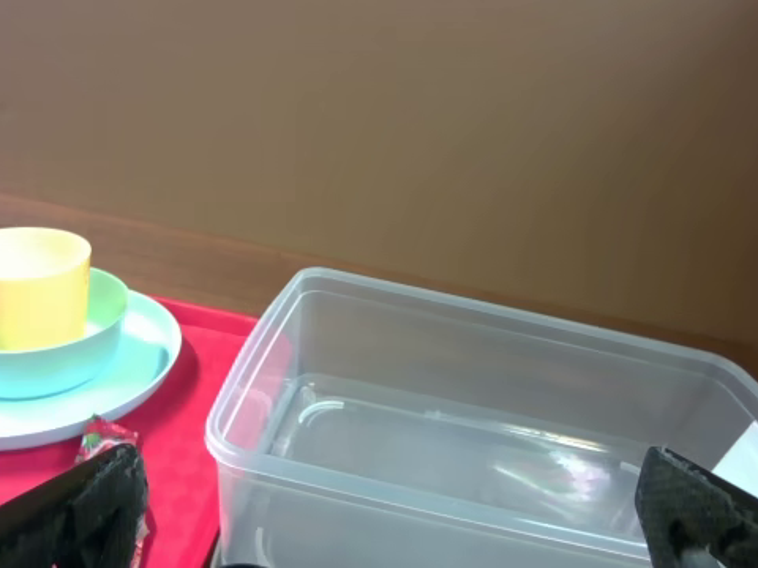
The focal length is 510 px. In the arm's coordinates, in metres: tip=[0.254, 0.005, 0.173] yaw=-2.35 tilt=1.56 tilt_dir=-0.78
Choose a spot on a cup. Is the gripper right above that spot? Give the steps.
Cup: pixel (19, 267)
Spot straight below the gripper: below the image
Gap right in the image ≈ -0.211 m
Gap up in the image ≈ 0.209 m
Image right, in the arm's axes = (cos(yaw), sin(yaw)) = (cos(-2.35), sin(-2.35)) = (-0.703, -0.711)
Image up, in the arm's axes = (-sin(yaw), cos(yaw)) = (0.711, -0.703)
Move = gap right · image right + gap up · image up = -0.211 · (-0.703, -0.711) + 0.209 · (0.711, -0.703) = (0.297, 0.003) m
Target = tip + move = (0.254, 0.005) + (0.297, 0.003) = (0.551, 0.008) m
Length of the move = √(0.297² + 0.003²) = 0.297 m
Lined up (within 0.02 m)? 0.297 ≥ 0.02, so no
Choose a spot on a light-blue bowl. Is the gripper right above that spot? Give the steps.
Light-blue bowl: pixel (33, 373)
Spot straight below the gripper: below the image
Gap right in the image ≈ -0.190 m
Gap up in the image ≈ 0.181 m
Image right, in the arm's axes = (cos(yaw), sin(yaw)) = (cos(-2.35), sin(-2.35)) = (-0.703, -0.711)
Image up, in the arm's axes = (-sin(yaw), cos(yaw)) = (0.711, -0.703)
Move = gap right · image right + gap up · image up = -0.190 · (-0.703, -0.711) + 0.181 · (0.711, -0.703) = (0.262, 0.008) m
Target = tip + move = (0.254, 0.005) + (0.262, 0.008) = (0.516, 0.013) m
Length of the move = √(0.262² + 0.008²) = 0.262 m
Lined up (within 0.02 m)? 0.262 ≥ 0.02, so no
